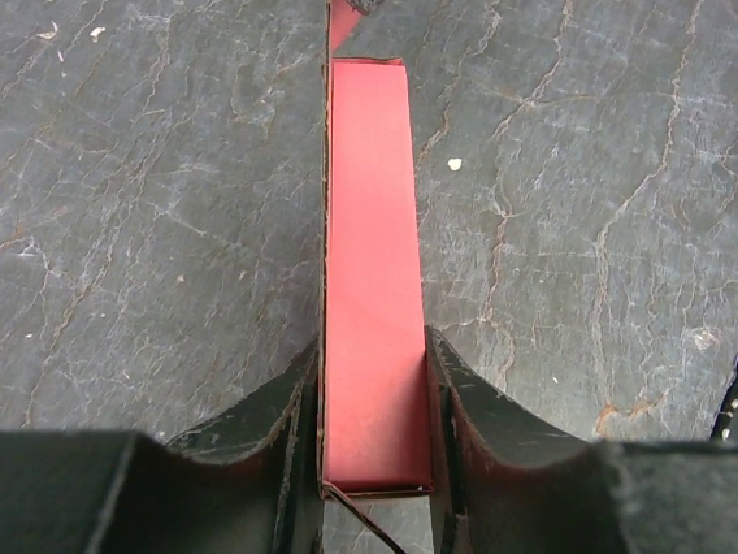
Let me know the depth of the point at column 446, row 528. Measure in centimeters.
8.6 centimeters.
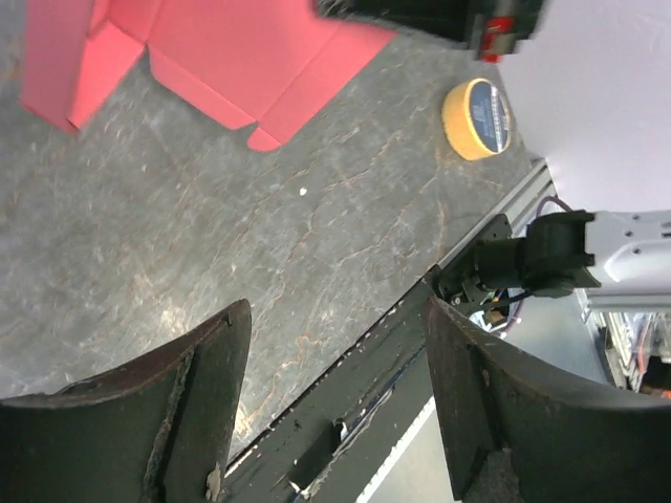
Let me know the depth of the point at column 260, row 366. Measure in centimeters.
33.1 centimeters.
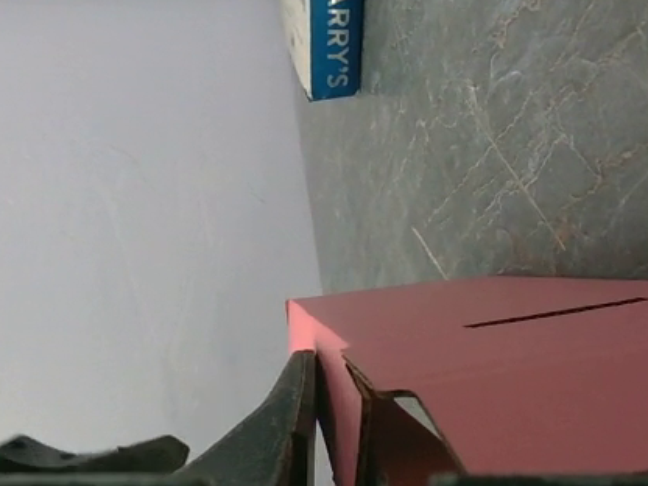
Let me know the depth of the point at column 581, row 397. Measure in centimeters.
7.9 centimeters.
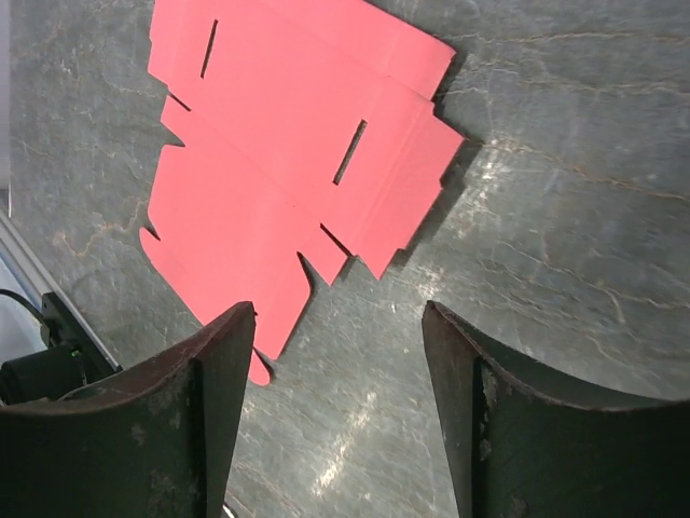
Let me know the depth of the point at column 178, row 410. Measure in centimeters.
8.1 centimeters.
